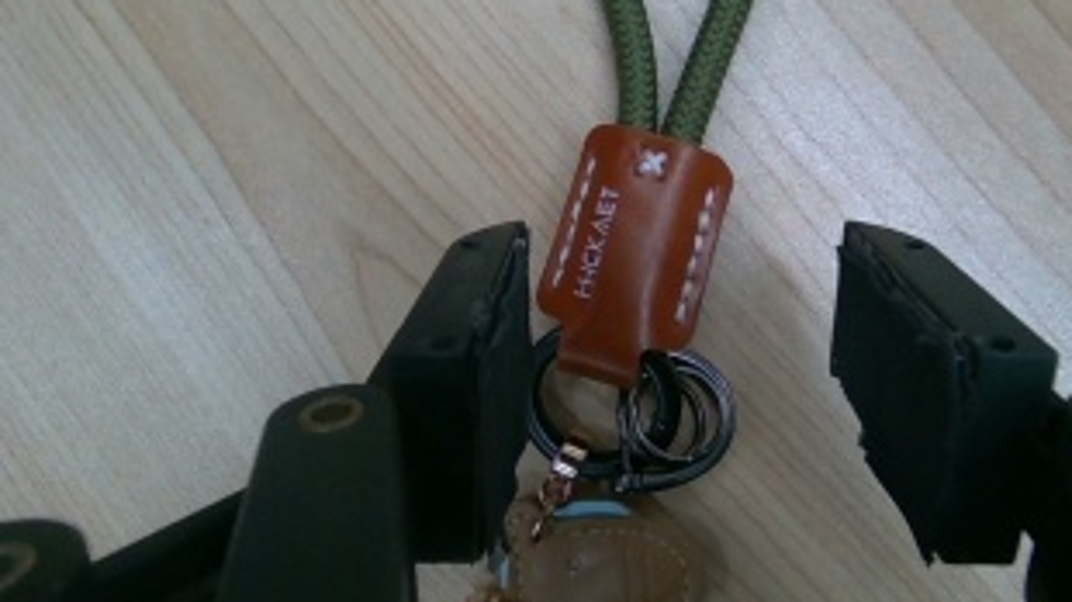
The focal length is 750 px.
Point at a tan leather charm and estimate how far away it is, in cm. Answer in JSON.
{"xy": [610, 576], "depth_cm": 12.4}
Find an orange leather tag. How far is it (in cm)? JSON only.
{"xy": [624, 275], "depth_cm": 11.7}
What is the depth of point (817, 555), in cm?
12.8
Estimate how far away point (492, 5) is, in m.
0.137
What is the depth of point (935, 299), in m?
0.078
